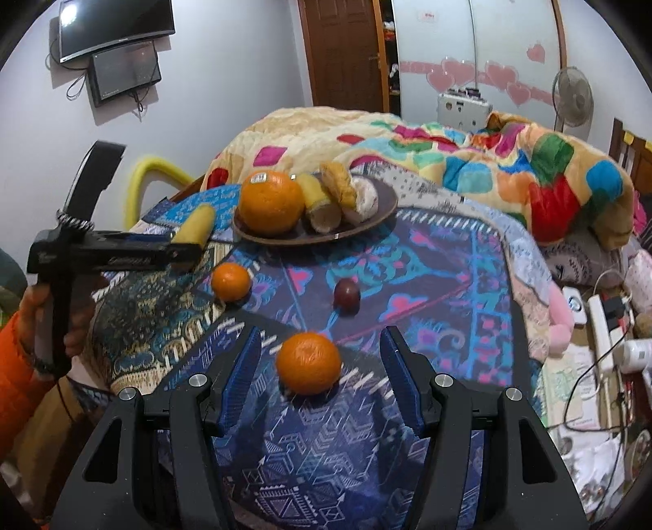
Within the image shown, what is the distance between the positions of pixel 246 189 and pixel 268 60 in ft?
7.680

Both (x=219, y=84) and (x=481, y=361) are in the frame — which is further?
(x=219, y=84)

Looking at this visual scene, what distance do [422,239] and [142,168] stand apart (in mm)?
1366

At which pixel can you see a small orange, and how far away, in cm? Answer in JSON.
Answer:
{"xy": [308, 362], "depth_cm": 12.7}

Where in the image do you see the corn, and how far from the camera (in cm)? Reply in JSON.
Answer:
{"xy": [198, 222], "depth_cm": 26.5}

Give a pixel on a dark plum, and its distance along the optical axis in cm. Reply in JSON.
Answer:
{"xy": [346, 295], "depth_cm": 17.9}

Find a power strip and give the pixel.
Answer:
(603, 326)

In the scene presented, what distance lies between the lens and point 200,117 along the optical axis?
50.37 inches

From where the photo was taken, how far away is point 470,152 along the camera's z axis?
0.506m

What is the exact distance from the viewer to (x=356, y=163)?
0.473 metres

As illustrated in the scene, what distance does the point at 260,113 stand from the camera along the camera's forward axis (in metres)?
1.815

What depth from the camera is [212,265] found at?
0.818 feet

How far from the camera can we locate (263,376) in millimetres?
148

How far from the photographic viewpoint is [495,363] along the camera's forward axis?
0.129 metres

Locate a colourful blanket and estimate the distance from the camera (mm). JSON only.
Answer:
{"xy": [468, 155], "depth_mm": 500}

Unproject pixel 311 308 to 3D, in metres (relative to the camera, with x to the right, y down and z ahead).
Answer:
(-0.005, 0.029, 0.191)

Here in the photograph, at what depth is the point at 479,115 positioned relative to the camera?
1.117 metres

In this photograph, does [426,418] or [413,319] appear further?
[413,319]

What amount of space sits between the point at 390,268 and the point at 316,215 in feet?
0.286

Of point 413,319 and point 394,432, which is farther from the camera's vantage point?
point 413,319

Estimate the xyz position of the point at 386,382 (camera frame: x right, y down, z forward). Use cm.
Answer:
(4.1, 6.8, 13.9)

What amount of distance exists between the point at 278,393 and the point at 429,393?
0.099 metres
